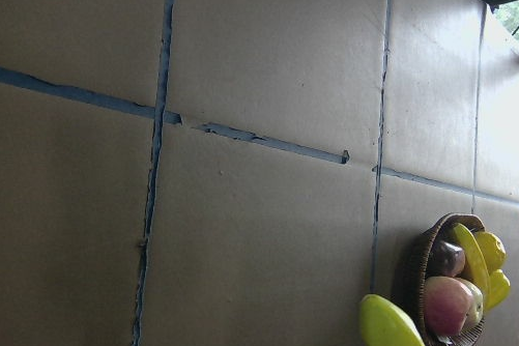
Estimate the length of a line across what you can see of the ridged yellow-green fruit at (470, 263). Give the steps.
Actual size ≈ 13.1 cm
Endpoints: (457, 223), (484, 302)
Apparent size = √((484 − 457)² + (302 − 223)²) = 83 px
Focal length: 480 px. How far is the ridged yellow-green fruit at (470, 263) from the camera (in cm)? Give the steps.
Distance from the camera = focal length × actual size ÷ apparent size = 480 × 13.1 ÷ 83 = 75.8 cm
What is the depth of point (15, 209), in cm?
32.7
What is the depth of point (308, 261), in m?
0.569
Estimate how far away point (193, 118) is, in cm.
44.1
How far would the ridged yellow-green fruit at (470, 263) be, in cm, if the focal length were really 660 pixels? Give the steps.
Distance from the camera = focal length × actual size ÷ apparent size = 660 × 13.1 ÷ 83 = 104.2 cm
